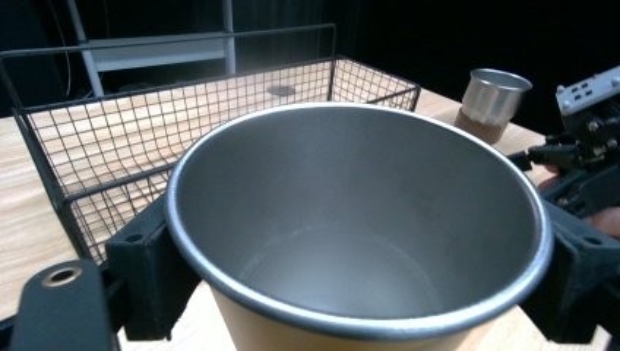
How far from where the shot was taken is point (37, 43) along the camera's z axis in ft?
4.092

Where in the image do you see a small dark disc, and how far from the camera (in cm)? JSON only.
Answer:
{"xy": [282, 91], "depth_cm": 53.1}

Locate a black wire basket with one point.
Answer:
(94,146)

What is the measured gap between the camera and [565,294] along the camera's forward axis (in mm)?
64

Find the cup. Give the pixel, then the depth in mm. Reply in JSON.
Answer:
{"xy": [351, 242], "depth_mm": 126}

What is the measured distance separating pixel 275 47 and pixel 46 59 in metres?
1.503

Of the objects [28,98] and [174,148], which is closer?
[174,148]

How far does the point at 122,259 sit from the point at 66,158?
34.7 centimetres

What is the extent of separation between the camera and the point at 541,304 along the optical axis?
0.070 metres

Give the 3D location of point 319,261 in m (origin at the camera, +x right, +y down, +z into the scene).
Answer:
(0.004, 0.034, 0.127)

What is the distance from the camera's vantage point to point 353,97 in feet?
1.774

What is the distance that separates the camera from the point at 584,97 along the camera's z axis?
9.89 inches

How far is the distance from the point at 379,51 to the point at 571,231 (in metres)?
1.600

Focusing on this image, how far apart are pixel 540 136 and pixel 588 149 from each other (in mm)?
246

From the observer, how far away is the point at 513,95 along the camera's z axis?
396mm

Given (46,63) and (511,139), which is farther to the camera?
(46,63)

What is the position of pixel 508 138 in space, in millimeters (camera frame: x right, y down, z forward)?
(293, -56, 468)

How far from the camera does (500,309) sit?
4.9cm

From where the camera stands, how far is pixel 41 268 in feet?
0.741

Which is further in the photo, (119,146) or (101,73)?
(101,73)
